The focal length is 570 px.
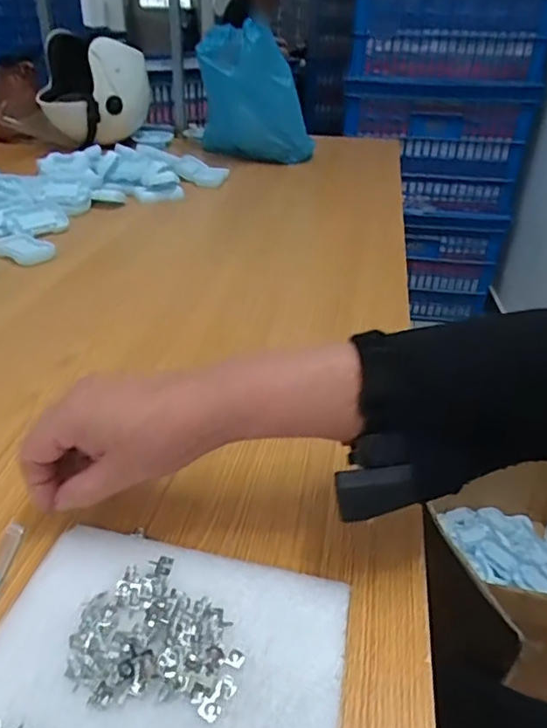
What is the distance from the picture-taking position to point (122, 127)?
1343 millimetres

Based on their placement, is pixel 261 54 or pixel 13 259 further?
pixel 261 54

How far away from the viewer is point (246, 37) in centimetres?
109.9

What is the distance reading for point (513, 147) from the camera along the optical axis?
1720 mm

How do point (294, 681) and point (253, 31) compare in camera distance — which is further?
point (253, 31)

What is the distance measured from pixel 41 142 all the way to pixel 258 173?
626 mm

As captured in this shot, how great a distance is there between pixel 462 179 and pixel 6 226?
1.42m

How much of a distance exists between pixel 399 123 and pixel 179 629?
5.470 ft

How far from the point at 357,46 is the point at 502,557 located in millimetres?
1336

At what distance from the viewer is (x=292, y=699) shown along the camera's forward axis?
286mm

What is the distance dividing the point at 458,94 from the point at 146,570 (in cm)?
159.1

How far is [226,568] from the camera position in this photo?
0.35 metres

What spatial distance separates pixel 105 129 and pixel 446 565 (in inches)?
46.81

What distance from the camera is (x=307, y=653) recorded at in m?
0.31

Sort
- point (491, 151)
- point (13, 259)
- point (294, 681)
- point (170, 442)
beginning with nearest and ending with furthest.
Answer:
point (294, 681), point (170, 442), point (13, 259), point (491, 151)

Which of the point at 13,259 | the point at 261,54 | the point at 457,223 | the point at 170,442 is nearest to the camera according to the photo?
the point at 170,442

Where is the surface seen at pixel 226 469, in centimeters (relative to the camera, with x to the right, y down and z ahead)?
(-3.5, 7.9, 42.9)

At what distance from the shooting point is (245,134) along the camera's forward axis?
121.4 centimetres

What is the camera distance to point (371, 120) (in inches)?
66.40

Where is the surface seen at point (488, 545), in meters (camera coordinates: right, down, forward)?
(0.448, 0.379, 1.201)

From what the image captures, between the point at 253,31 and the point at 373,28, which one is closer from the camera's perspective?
the point at 253,31

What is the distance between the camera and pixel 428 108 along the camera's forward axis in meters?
1.61

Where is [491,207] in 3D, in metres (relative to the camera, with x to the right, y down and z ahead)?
(0.719, -0.517, 1.895)
